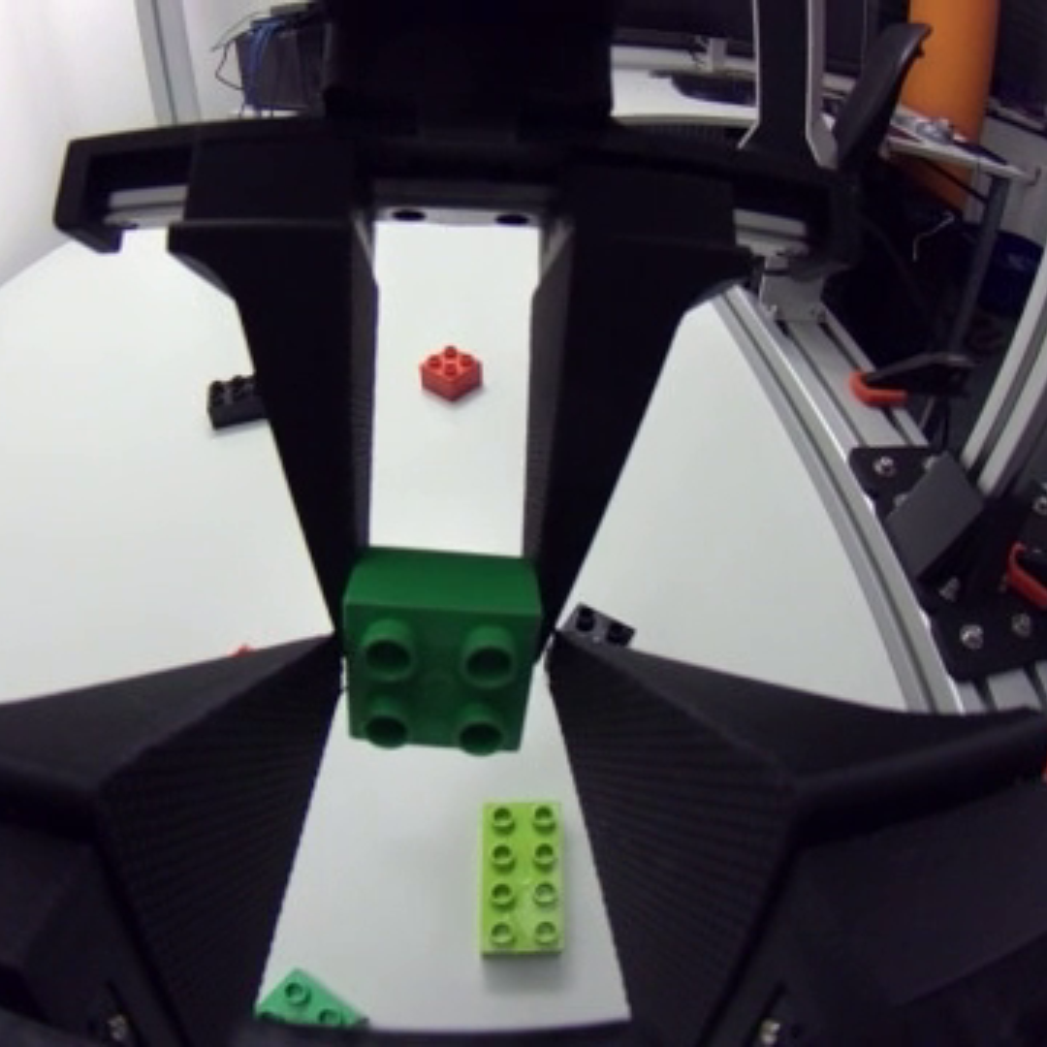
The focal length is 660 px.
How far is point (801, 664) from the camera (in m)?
0.287
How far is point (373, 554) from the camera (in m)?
0.116
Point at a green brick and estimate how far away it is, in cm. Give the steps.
Position in the image: (440, 647)
Endpoints: (344, 645), (536, 658)
Apparent size = √((536 - 344)² + (658 - 645)²) = 192 px
Real size ≈ 3.1 cm
Distance from the camera = focal length · real size / apparent size = 660 · 3.1 / 192 = 10.7 cm
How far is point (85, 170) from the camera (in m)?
0.109
